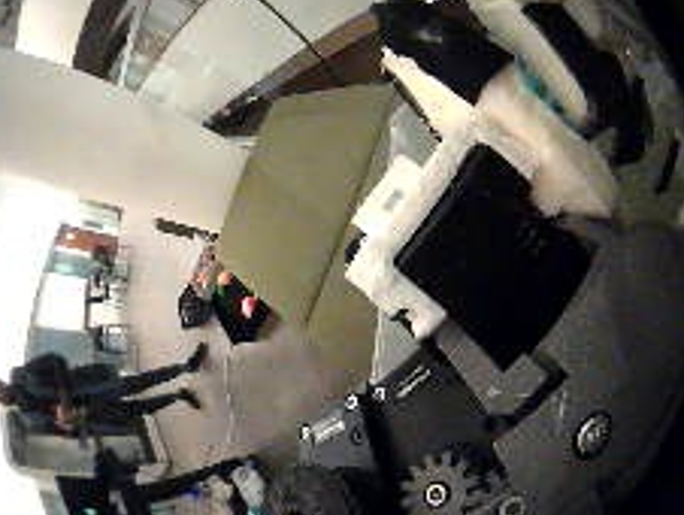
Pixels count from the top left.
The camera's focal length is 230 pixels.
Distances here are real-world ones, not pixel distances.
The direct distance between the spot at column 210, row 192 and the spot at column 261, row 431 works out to 1.461 m.
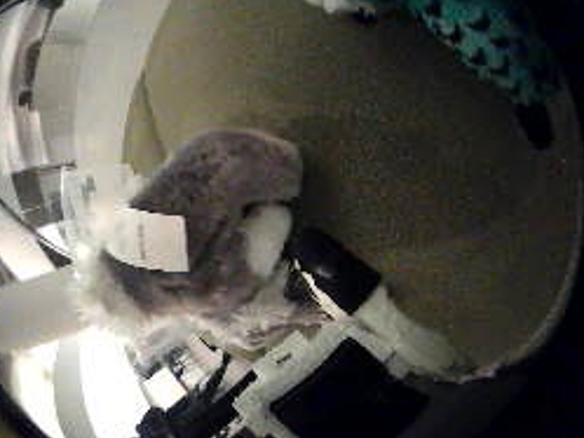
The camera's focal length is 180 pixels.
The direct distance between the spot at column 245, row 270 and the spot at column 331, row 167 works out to 0.078 m.
